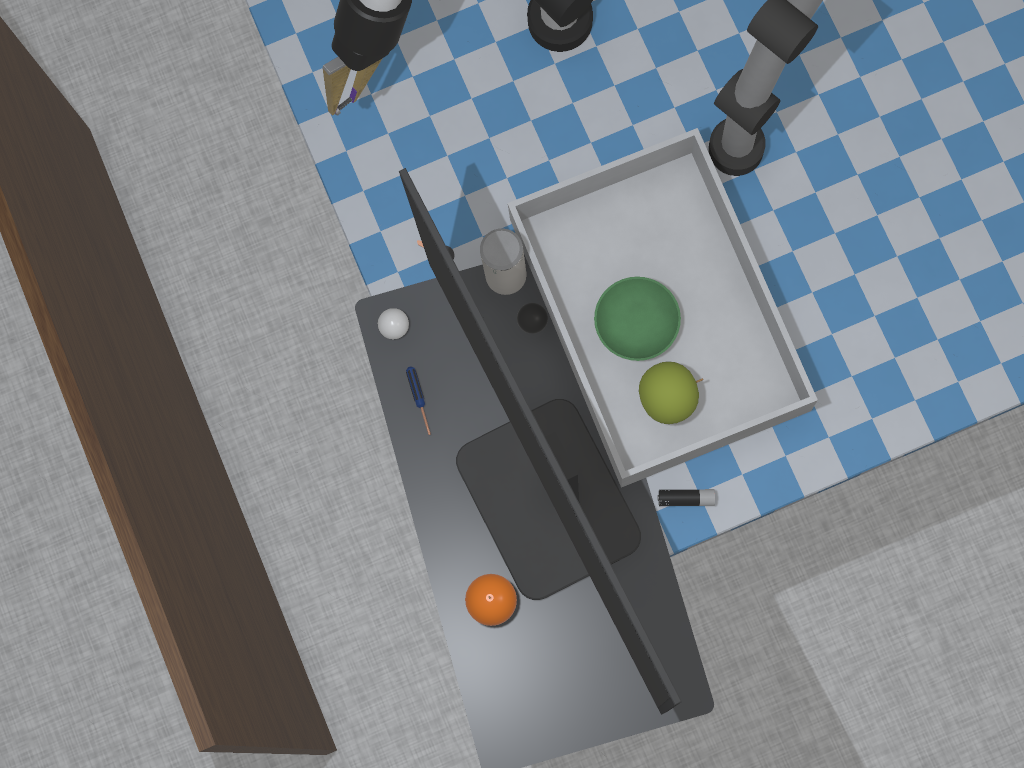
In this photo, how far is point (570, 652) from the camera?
2.364 meters

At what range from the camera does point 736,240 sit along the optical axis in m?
2.410

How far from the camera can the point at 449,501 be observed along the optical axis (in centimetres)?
240.7

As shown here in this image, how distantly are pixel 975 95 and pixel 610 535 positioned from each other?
29.59 inches

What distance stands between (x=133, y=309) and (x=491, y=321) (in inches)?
31.08

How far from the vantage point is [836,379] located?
2.418 m

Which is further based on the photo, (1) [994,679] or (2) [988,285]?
(1) [994,679]

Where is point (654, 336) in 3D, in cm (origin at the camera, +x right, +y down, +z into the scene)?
(18.2, -6.1, 243.1)

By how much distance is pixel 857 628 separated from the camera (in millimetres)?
3191

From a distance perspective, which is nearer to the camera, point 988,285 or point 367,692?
point 988,285

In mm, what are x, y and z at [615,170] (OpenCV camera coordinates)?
(132, -272, 2422)

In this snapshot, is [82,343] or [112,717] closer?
[82,343]

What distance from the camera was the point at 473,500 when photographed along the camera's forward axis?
240.2 cm

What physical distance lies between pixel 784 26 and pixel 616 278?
0.452 m

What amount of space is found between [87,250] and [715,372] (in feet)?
3.171

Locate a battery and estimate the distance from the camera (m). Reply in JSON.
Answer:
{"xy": [686, 497], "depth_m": 2.375}

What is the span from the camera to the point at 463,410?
2429 millimetres

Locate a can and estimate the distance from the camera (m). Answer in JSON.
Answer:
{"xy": [503, 261], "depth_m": 2.327}

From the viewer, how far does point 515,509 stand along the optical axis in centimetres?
239.2
